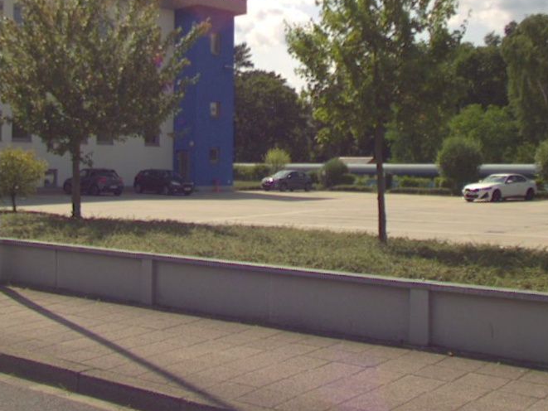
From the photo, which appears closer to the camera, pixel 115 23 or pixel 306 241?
pixel 306 241

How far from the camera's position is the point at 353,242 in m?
7.00

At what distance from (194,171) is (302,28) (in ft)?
141

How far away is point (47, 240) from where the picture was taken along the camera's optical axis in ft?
31.0

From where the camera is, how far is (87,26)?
14.4 metres

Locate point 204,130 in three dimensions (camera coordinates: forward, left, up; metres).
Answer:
(54.06, 4.62, 4.80)

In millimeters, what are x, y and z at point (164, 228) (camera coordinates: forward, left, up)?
(8355, 1123, -226)

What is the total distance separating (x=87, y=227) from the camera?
906 cm

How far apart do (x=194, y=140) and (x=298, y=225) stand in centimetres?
4512

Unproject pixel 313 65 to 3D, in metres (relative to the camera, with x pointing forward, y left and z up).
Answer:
(10.34, -0.48, 1.70)

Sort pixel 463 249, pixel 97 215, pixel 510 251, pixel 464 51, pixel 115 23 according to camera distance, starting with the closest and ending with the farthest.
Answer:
pixel 510 251, pixel 463 249, pixel 97 215, pixel 464 51, pixel 115 23

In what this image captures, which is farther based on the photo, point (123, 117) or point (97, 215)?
point (123, 117)

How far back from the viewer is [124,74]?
42.5ft

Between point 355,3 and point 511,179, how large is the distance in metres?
36.1

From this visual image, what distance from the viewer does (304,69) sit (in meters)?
10.1

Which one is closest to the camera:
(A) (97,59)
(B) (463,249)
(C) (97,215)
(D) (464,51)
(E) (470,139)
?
(B) (463,249)

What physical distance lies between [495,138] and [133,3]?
6003cm

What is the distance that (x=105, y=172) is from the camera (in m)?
44.1

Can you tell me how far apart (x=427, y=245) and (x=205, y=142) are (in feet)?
156

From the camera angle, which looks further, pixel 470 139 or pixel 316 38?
pixel 470 139

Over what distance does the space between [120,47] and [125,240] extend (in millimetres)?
4813

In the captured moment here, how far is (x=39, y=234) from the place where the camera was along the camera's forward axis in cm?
952

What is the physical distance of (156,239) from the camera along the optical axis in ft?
27.5
